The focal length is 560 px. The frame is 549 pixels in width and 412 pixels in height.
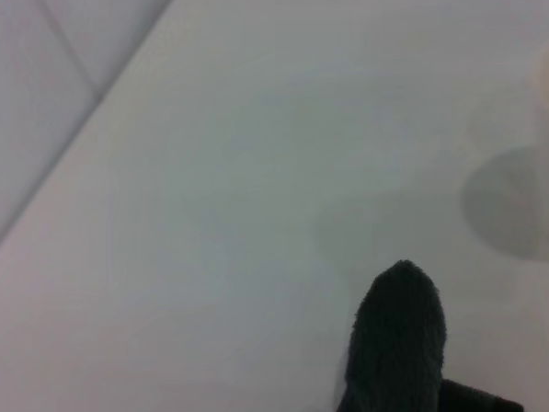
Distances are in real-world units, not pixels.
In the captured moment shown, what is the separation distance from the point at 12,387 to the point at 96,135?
0.19 metres

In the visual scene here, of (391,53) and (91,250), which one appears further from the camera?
(391,53)

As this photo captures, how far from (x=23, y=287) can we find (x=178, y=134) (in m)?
0.14

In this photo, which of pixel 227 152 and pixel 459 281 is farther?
pixel 227 152

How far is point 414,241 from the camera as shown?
0.27 metres

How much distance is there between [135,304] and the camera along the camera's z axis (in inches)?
11.44

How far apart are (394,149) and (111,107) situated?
8.58 inches

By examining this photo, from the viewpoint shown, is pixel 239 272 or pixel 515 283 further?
pixel 239 272

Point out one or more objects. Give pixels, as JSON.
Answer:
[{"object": "rag", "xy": [399, 347]}]

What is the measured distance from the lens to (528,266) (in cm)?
25.0

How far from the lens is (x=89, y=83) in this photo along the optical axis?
1.399 feet

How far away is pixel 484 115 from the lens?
1.042ft

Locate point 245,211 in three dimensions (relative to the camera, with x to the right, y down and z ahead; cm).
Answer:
(-1.6, 0.3, 31.5)

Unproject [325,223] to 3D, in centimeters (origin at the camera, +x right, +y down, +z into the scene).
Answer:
(2.7, 0.9, 29.5)

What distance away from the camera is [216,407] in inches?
9.55

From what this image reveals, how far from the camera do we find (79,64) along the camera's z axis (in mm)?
415

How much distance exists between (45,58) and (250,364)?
0.26m

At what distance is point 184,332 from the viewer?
27.2 cm
